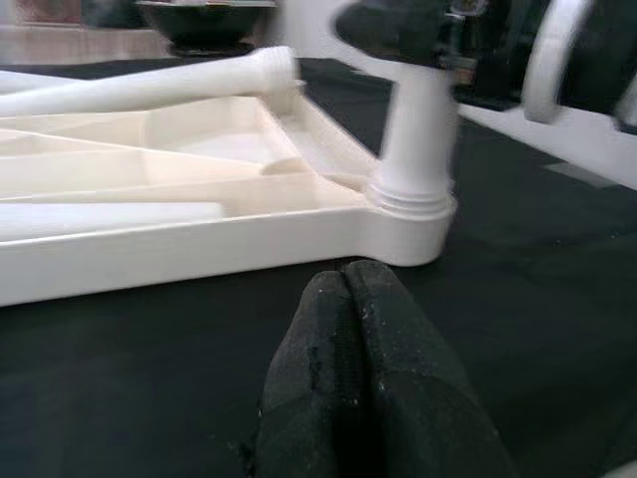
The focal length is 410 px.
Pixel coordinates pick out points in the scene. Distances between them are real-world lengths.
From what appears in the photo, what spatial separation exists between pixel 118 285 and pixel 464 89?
20.0 cm

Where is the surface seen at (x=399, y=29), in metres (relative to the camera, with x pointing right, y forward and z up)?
(0.035, 0.183, 0.095)

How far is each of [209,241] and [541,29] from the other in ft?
0.585

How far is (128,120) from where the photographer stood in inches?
14.37

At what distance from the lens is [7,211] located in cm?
20.4

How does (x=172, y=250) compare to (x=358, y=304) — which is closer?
(x=358, y=304)

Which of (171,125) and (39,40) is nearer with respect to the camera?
(171,125)

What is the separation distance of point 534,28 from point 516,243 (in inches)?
6.64

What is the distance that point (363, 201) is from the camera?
246 millimetres

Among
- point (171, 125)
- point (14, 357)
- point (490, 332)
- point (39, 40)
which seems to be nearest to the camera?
point (14, 357)

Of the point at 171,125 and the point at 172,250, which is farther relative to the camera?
the point at 171,125

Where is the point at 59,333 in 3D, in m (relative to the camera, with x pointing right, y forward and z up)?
(-0.125, 0.189, -0.045)

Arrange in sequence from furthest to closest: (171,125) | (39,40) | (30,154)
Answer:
(39,40)
(171,125)
(30,154)

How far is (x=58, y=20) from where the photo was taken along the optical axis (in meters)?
1.245

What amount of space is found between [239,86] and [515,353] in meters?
0.375

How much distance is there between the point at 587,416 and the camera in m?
0.175

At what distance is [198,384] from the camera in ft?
0.559

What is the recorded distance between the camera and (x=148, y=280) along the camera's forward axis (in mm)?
216

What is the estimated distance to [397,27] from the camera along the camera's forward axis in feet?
0.599

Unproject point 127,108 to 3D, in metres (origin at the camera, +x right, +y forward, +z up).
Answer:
(-0.194, 0.400, 0.130)

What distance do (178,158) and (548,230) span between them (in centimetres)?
28.1

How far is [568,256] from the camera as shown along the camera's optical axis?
28.2 centimetres

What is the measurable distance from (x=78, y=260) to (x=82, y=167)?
11.0cm
